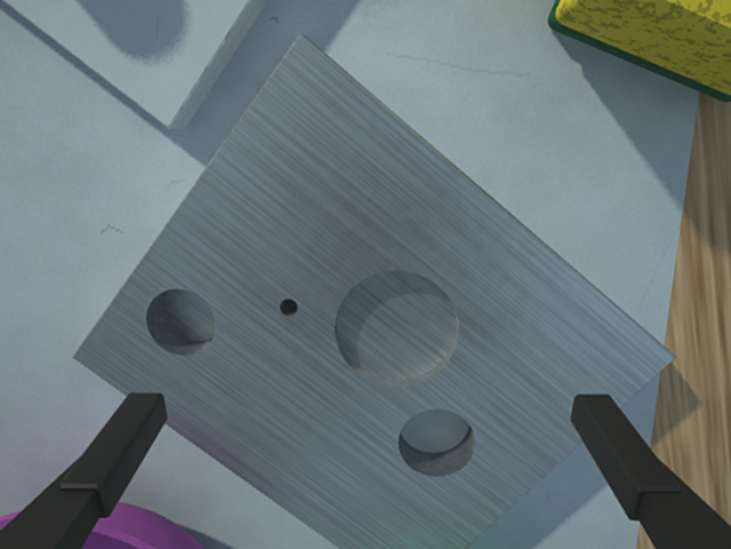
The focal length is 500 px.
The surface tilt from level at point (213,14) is 0°.
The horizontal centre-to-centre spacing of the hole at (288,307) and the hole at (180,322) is 34mm.
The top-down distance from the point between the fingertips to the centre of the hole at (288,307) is 27mm.
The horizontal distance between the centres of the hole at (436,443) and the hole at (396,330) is 40mm.
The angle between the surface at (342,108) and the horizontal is 0°.
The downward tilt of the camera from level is 75°.
